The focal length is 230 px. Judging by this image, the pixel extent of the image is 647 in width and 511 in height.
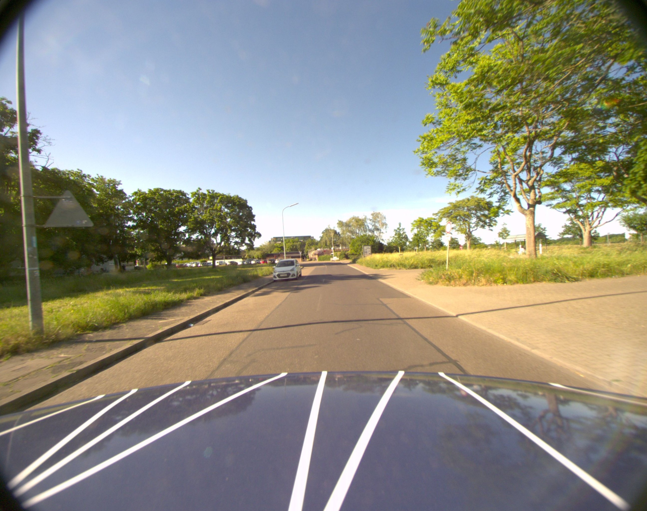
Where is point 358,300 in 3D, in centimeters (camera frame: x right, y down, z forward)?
(125, 157, 848)

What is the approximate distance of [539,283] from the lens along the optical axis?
8.84 meters

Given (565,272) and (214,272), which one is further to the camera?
(214,272)

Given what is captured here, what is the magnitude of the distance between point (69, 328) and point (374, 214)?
220ft

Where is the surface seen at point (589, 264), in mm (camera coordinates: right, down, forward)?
(11059, 268, 9488)

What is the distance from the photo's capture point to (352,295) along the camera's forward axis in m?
9.44

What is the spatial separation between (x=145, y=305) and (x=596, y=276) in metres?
16.8

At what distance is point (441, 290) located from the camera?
9.54m

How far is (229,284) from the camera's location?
13.2m

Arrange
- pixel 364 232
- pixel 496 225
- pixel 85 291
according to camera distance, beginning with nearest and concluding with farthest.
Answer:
pixel 85 291 → pixel 496 225 → pixel 364 232

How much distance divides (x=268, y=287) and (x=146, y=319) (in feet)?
23.9

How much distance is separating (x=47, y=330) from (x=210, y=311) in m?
3.45

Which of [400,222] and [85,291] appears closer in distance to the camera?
[85,291]

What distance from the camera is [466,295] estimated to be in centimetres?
827

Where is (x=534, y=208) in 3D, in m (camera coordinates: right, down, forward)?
(10.29, -2.41, 11.16)

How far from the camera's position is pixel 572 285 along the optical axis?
8527 mm

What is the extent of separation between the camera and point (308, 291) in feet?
35.9

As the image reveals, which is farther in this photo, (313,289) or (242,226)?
(242,226)

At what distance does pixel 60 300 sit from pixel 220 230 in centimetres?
2836

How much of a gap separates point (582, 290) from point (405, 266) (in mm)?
13583

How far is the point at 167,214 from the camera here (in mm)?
39576

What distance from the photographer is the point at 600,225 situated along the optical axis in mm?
26996

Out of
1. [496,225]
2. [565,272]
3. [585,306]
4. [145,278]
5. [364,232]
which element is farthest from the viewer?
[364,232]
